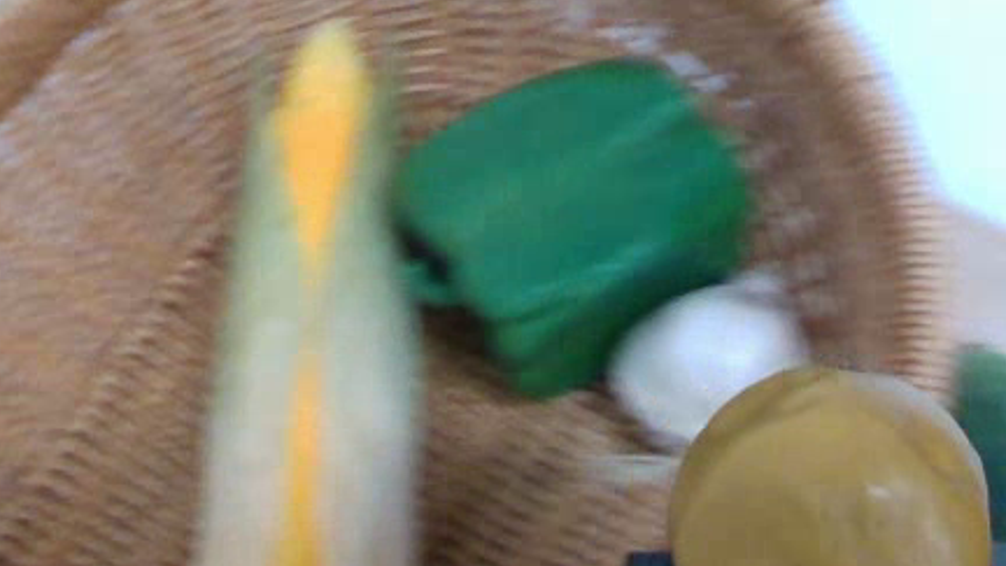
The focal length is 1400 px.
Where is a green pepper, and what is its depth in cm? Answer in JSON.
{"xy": [578, 203], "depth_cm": 34.2}
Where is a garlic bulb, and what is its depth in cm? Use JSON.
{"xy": [718, 338], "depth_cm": 34.3}
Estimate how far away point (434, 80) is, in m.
0.41
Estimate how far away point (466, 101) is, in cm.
40.5
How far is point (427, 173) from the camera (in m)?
0.35
